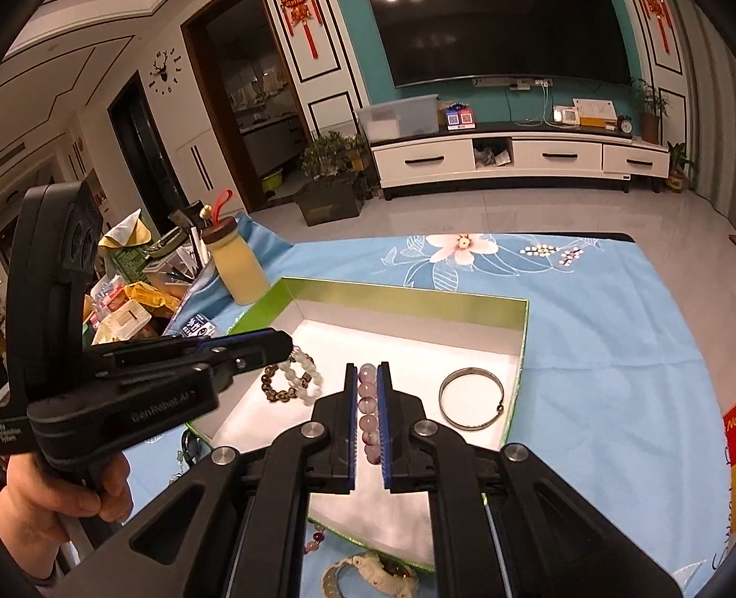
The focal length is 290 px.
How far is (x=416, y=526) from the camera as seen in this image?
0.166m

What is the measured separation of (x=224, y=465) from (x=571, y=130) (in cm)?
196.0

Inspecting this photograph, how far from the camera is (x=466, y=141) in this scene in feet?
4.713

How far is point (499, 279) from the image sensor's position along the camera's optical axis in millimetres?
351

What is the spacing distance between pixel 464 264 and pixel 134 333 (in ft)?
1.687

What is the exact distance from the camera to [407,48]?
132.8 cm

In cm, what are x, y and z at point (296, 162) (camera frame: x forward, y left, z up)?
(344.3, 92.4, 177.5)

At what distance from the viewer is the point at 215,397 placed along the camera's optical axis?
0.337ft

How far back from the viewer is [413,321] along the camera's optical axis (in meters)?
0.291

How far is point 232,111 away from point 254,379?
2.838 meters

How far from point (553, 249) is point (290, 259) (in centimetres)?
45.3

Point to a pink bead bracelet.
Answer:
(367, 411)

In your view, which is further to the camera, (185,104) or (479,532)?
(185,104)

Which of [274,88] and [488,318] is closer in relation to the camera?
[488,318]

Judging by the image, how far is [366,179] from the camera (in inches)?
74.24

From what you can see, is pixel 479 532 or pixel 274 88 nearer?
pixel 479 532

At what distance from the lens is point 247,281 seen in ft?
1.476

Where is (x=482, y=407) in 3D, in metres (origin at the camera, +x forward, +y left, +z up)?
(0.228, -0.099, -0.094)
